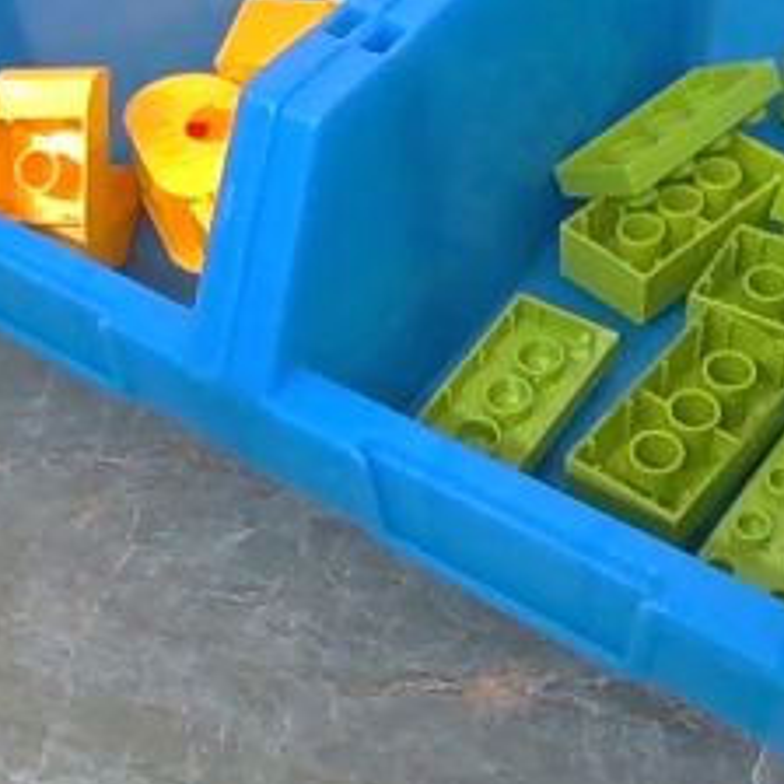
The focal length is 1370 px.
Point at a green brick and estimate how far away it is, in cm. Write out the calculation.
Position in the image: (694, 113)
Edges: (576, 197), (771, 67)
Apparent span = sqrt((771 - 576)^2 + (197 - 67)^2) = 234 px
Actual span ≈ 7.0 cm
Distance = focal length * actual span / apparent span = 1370 * 7.0 / 234 = 41.0 cm
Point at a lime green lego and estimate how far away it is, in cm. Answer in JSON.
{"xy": [530, 369], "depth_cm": 37.0}
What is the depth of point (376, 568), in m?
0.35
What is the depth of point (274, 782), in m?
0.32
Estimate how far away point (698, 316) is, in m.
0.36
